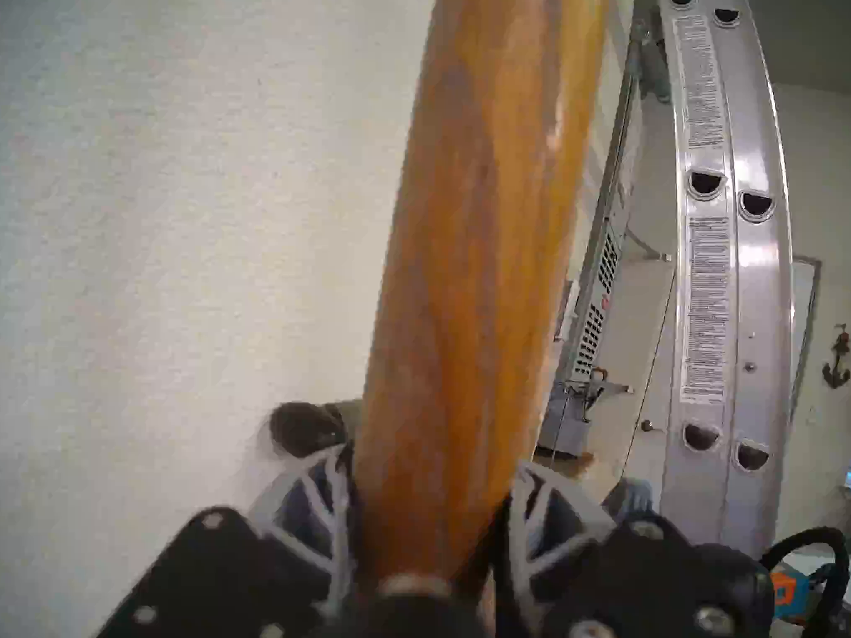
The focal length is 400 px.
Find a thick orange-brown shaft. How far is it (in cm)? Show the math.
Location: (477, 254)
Edges: (390, 238), (565, 269)
Size in the image = sqrt((565 - 390)^2 + (269 - 238)^2) = 178 px
True size: about 3.8 cm
Depth = focal length * true size / size in the image = 400 * 3.8 / 178 = 8.5 cm
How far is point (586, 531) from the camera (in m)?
0.081
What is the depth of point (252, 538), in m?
0.072
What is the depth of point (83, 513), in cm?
18.3
